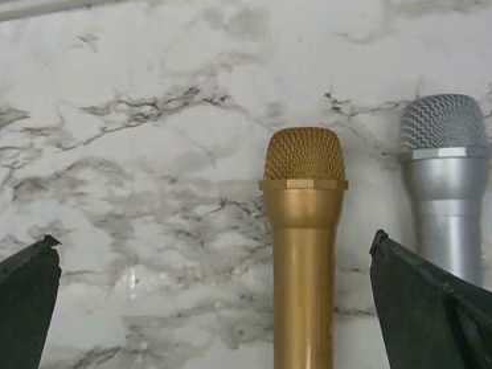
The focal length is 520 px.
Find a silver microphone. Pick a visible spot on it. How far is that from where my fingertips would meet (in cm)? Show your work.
Where the fingertips would meet: at (213, 251), depth ≈ 14.9 cm
Silver microphone: at (445, 147), depth ≈ 25.9 cm
Ahead = object depth − fingertip depth = 25.9 − 14.9 = 11.0 cm
Right of the fingertips ≈ 11.1 cm
Down from the fingertips ≈ -3.7 cm
Straight-line distance = √(ahead² + right² + down²) = √(11.0² + 11.1² + (-3.7)²) = 16.1 cm
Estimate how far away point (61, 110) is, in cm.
35.7
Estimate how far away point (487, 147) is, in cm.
26.2
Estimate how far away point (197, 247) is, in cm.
32.7
